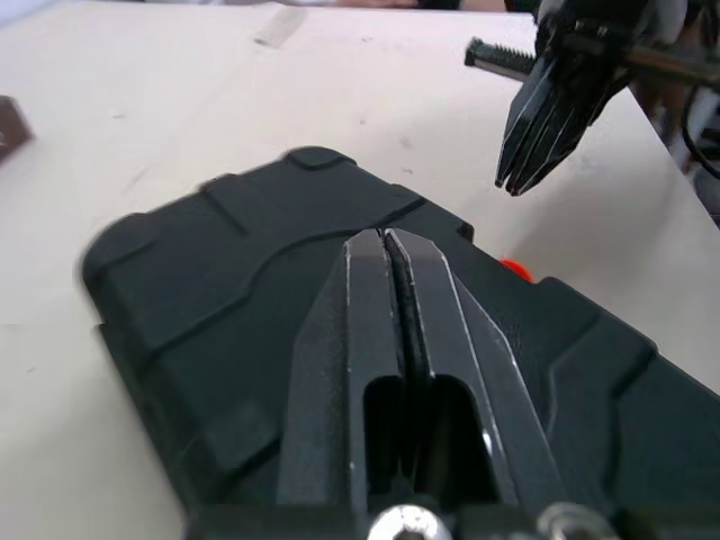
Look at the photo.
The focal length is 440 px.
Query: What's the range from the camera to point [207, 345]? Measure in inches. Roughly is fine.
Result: 4
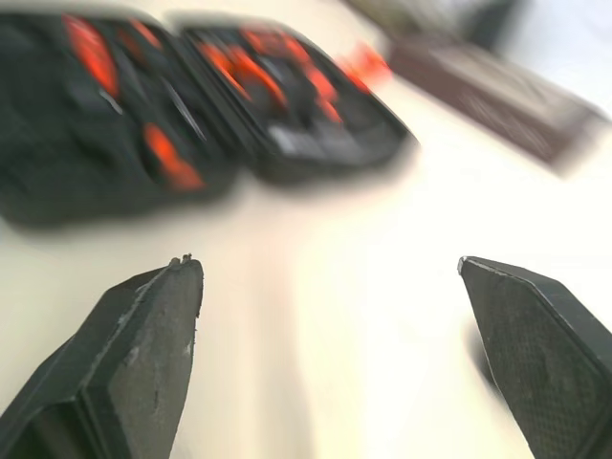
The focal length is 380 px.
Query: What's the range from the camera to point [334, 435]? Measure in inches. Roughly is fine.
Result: 6
